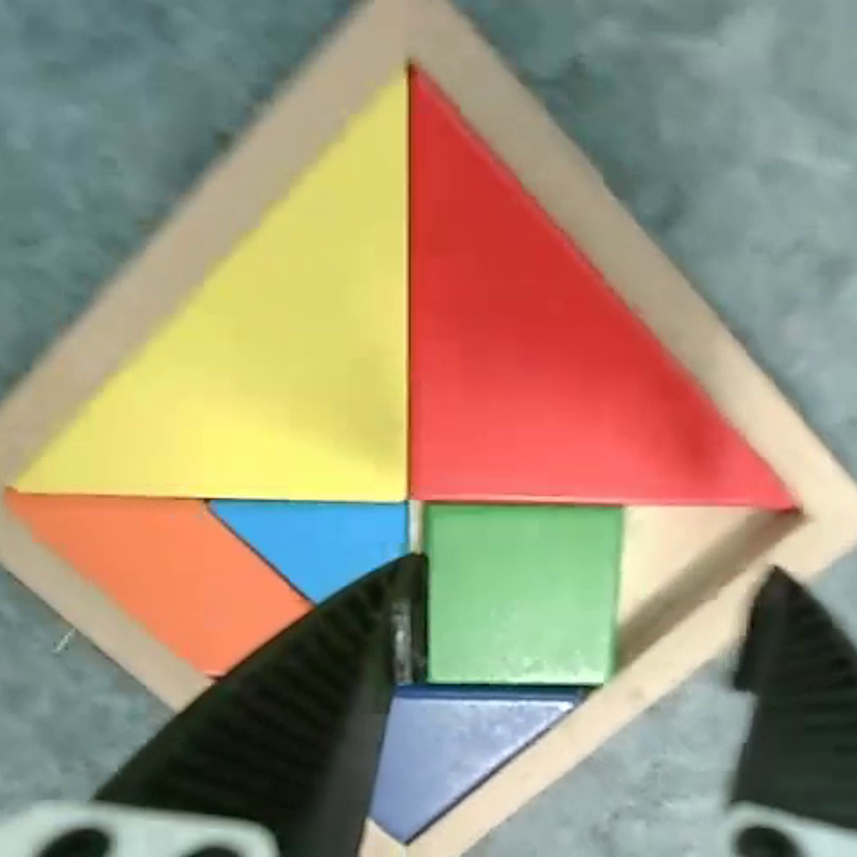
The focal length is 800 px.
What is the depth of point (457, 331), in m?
0.132
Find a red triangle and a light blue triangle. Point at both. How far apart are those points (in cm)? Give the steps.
Red triangle: pixel (543, 357), depth ≈ 13.4 cm
Light blue triangle: pixel (316, 538), depth ≈ 14.2 cm
Difference across the image ≈ 5.0 cm
Depth difference = 14.2 - 13.4 = 0.8 cm
Total distance = √(difference across the image² + depth difference²) = √(5.0² + 0.8²) = 5.1 cm
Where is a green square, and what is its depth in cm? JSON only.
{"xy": [524, 591], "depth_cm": 14.4}
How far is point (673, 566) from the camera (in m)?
0.153
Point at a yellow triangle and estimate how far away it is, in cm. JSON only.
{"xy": [275, 365], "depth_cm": 13.4}
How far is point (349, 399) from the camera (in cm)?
13.5
